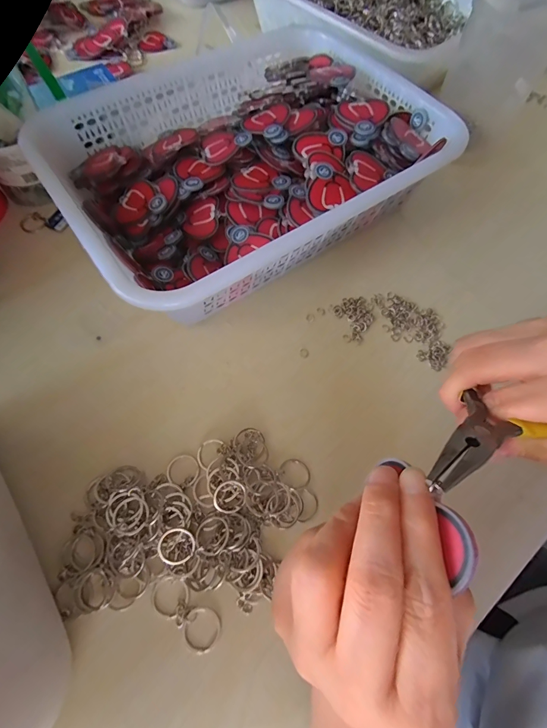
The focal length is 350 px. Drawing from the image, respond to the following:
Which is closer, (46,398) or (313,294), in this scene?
(46,398)

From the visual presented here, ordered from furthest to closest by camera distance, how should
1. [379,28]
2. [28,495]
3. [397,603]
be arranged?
[379,28] → [28,495] → [397,603]

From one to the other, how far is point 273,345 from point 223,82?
31.7 centimetres

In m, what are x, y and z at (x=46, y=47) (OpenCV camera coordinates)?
(-0.334, -0.466, 0.510)

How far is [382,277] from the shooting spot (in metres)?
0.357

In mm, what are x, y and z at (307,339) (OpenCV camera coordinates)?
(31, -22, 321)

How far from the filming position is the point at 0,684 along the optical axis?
0.151 metres

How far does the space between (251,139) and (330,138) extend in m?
0.079

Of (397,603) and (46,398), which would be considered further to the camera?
(46,398)

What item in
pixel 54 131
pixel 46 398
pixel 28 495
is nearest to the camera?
pixel 28 495

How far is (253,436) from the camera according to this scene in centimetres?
27.9

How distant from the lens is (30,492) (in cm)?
25.3

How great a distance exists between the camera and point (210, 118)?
0.404m

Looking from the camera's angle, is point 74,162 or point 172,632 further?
point 74,162

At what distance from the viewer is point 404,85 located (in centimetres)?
35.5

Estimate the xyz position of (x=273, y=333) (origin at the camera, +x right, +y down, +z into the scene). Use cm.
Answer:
(0.0, -2.8, 32.2)

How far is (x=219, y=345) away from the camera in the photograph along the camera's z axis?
0.317 m

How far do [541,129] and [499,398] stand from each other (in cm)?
50.8

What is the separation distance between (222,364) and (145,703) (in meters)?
0.233

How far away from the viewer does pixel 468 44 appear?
0.384m

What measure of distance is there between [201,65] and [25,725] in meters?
0.540

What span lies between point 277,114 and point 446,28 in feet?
1.126

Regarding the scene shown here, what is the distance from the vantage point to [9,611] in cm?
17.4
